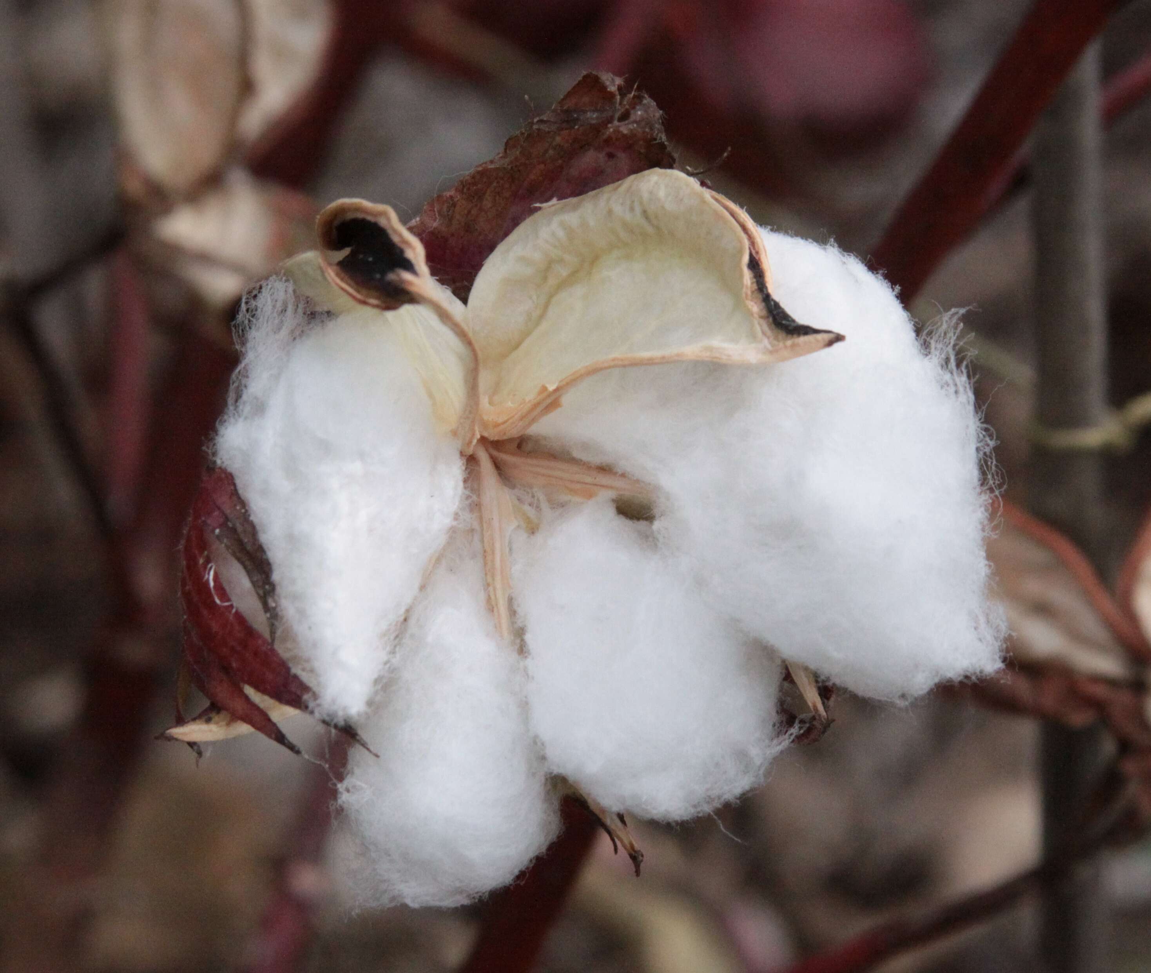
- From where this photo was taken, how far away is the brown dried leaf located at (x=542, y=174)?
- 17.1 centimeters
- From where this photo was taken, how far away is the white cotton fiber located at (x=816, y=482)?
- 16.0 centimeters
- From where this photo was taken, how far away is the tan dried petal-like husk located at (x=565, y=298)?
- 17.4 centimeters
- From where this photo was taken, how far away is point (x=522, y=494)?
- 17.8 centimeters
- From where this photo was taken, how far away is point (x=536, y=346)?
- 17.4 centimeters
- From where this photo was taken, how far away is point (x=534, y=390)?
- 17.3 centimeters
